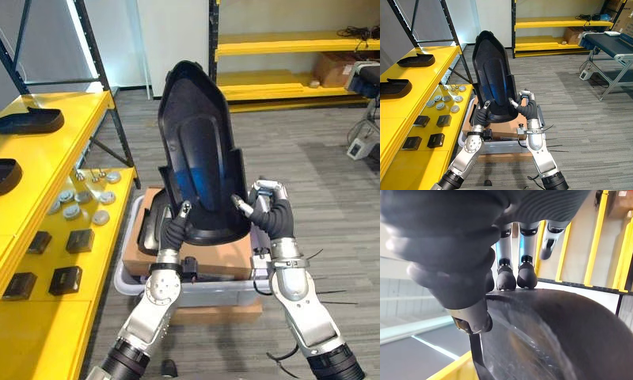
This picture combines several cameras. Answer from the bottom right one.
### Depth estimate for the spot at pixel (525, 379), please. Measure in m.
Looking through the camera, the spot at pixel (525, 379) is about 0.113m away.

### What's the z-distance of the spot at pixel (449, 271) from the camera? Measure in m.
The camera is separated from the spot at pixel (449, 271) by 0.061m.

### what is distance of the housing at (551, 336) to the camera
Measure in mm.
In this image, the depth of the housing at (551, 336) is roughly 73mm.

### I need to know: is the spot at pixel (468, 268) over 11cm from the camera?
No

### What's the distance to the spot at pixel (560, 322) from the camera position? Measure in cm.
The distance from the camera to the spot at pixel (560, 322) is 7.8cm.

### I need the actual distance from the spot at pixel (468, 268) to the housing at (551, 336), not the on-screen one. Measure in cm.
The estimated distance from the housing at (551, 336) to the spot at pixel (468, 268) is 6.0cm.

